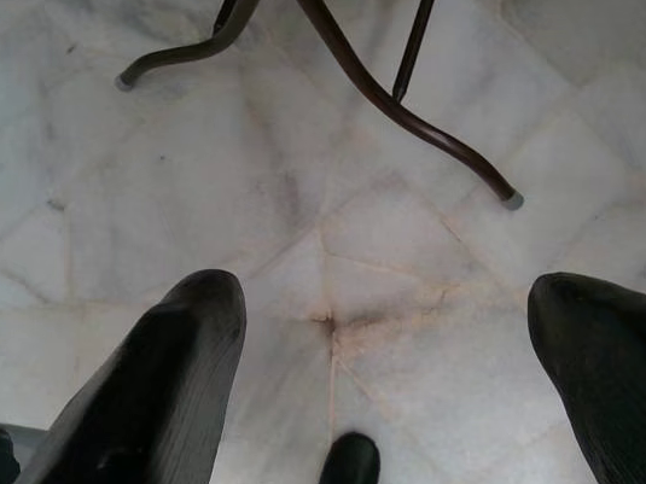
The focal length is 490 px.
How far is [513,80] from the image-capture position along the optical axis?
78.1 cm

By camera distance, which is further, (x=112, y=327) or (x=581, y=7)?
(x=581, y=7)

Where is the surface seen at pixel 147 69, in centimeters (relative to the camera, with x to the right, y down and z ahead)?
(-27.5, -27.1, 76.8)

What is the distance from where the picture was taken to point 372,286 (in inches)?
27.53

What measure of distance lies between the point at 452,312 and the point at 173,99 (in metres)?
0.570

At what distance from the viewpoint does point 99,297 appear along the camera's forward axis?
735 millimetres

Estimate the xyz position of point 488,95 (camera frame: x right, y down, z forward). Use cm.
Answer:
(25.8, -22.7, 77.1)

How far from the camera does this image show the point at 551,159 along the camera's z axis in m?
0.738

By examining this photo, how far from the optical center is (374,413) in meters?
0.650

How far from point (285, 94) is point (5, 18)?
1.791 ft

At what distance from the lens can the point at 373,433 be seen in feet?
2.109

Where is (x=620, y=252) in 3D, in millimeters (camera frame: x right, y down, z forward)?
(422, 16, 698)

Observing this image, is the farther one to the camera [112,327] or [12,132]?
[12,132]

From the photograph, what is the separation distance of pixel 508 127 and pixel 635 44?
29.7 centimetres

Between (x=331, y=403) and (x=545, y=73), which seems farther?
(x=545, y=73)

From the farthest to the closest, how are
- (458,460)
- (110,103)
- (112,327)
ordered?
1. (110,103)
2. (112,327)
3. (458,460)

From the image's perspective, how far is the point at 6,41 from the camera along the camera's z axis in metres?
0.875

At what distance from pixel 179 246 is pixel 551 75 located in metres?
0.647

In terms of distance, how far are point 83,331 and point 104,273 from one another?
0.091m

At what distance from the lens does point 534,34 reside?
0.817 meters

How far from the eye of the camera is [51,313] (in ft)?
2.414

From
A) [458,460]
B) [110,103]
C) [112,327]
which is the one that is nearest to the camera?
[458,460]

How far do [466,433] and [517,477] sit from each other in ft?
0.263
